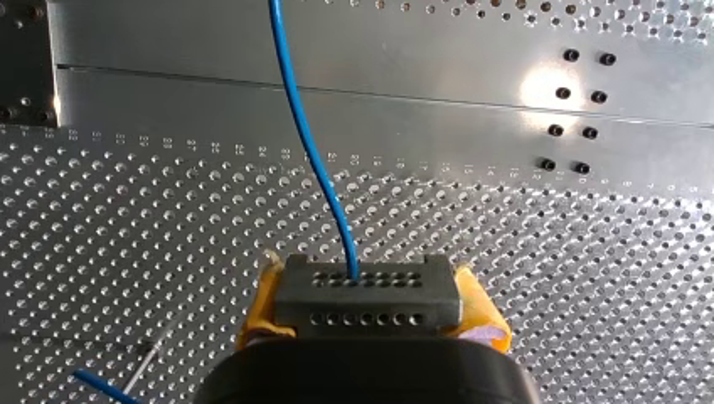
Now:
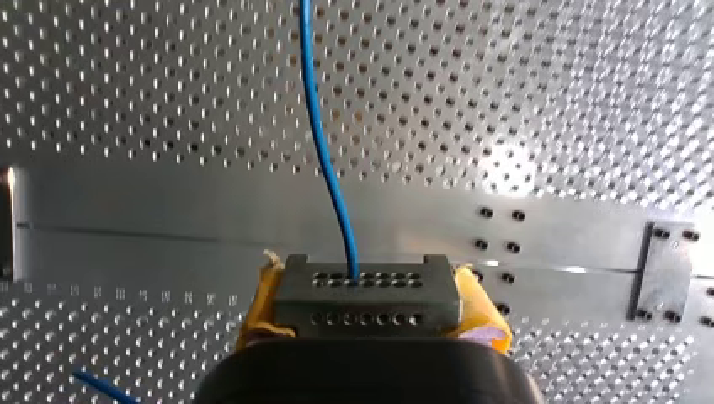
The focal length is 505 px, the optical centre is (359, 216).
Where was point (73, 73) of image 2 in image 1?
out of view
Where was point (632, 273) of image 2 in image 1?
out of view
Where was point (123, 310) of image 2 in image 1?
[172, 161]
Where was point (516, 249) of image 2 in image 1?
[602, 99]
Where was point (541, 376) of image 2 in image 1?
[617, 244]
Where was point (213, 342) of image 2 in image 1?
[265, 199]
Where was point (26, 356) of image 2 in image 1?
[75, 208]
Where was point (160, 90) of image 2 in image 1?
out of view
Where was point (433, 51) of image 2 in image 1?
out of view
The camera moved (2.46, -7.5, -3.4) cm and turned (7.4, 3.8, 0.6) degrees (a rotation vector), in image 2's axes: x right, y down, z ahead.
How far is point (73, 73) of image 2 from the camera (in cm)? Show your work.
Same point in image 1: out of view, so can't triangulate
Depth by eye ~ 42.2 cm
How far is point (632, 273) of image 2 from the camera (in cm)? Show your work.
Same point in image 1: out of view, so can't triangulate
Depth by eye ~ 49.5 cm
